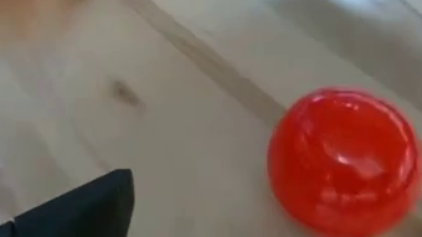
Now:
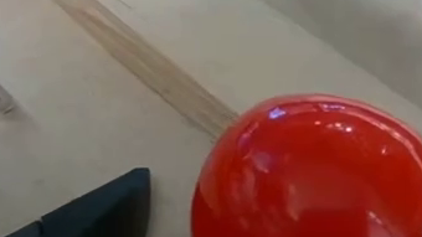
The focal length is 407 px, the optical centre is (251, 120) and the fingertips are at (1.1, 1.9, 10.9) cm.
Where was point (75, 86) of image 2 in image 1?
[172, 85]
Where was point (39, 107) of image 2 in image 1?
[151, 99]
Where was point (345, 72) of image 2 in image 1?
[359, 77]
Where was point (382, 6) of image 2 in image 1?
[388, 30]
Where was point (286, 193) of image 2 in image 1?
[319, 143]
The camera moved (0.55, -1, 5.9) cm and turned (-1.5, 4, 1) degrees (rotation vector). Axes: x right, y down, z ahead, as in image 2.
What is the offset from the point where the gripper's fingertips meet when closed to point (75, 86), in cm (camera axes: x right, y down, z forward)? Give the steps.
Same point in image 1: (172, 85)
Lens distortion: small
With the camera's turn undone = (172, 85) rotated by (1.5, -4, -1) degrees = (141, 75)
Shift in x = 141 − 75 = 66 px
Pixels from centre = 141 − 251 = -110 px
Depth = (focal length × move right − pixels from centre × move ahead) ÷ shift = (407 × 0.55 − (-110) × 5.9) ÷ 66 = (223.85 − (-649)) ÷ 66 = 872.85 ÷ 66 = 13.2 cm
Right of the camera = (x − centre x) × depth ÷ focal length = (75 − 251) × 13.2 ÷ 407 = -5.7 cm
Down from the camera = (y − centre y) × depth ÷ focal length = (86 − 120) × 13.2 ÷ 407 = -1.1 cm
Offset = (right, down, depth) − fingertips = (-5.7, -1.1, 13.2) − (1.1, 1.9, 10.9) = (-6.8, -3.0, 2.3) cm
Between the fingers? no
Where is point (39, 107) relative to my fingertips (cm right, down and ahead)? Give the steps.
Same point in image 1: (151, 99)
Lens distortion: small
With the camera's turn undone = (151, 99) rotated by (1.5, -4, -1) degrees = (120, 90)
Shift in x = 120 − 39 = 81 px
Pixels from centre = 120 − 251 = -131 px
Depth = (focal length × move right − pixels from centre × move ahead) ÷ shift = (407 × 0.55 − (-131) × 5.9) ÷ 81 = (223.85 − (-772.9)) ÷ 81 = 996.75 ÷ 81 = 12.3 cm
Right of the camera = (x − centre x) × depth ÷ focal length = (39 − 251) × 12.3 ÷ 407 = -6.4 cm
Down from the camera = (y − centre y) × depth ÷ focal length = (107 − 120) × 12.3 ÷ 407 = -0.4 cm
Offset = (right, down, depth) − fingertips = (-6.4, -0.4, 12.3) − (1.1, 1.9, 10.9) = (-7.5, -2.3, 1.4) cm
Between the fingers? no
